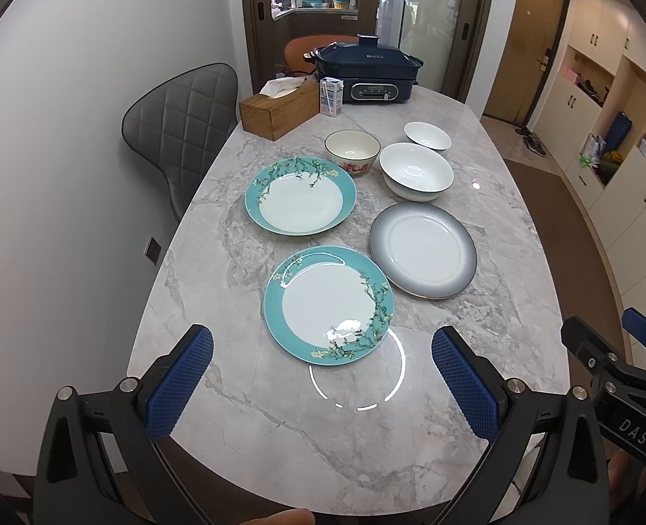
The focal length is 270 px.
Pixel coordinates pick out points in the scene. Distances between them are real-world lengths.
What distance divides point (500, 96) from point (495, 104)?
12.1 centimetres

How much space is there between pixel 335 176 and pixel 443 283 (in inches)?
11.47

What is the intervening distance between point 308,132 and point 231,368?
57.4 cm

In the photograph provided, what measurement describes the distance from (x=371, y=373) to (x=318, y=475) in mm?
166

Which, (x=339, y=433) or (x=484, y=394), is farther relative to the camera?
(x=339, y=433)

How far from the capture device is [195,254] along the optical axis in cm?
44.4

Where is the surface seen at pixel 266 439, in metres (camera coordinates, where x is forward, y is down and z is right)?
(0.298, 0.240, -0.077)

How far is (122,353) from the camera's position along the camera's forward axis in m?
0.757

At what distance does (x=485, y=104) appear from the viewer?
151.7 centimetres

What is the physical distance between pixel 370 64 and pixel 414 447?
34.70 inches

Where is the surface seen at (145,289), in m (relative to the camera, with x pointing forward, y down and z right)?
(0.912, 0.117, -0.723)

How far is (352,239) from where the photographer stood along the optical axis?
0.462m

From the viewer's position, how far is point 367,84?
25.72 inches

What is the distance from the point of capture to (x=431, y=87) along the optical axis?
5.382 ft

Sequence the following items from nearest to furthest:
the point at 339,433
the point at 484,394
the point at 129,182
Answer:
the point at 484,394, the point at 339,433, the point at 129,182

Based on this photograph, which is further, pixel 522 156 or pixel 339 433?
pixel 522 156

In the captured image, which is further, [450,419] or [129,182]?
[129,182]

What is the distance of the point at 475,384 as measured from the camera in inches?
2.80

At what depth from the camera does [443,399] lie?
12.68 inches

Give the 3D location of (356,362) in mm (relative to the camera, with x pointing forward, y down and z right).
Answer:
(356, 142, 47)

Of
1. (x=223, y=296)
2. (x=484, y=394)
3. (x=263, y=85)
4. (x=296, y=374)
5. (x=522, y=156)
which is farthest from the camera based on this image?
(x=522, y=156)

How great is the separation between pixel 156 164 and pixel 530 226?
42.94 inches

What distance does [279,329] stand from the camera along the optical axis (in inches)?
14.48
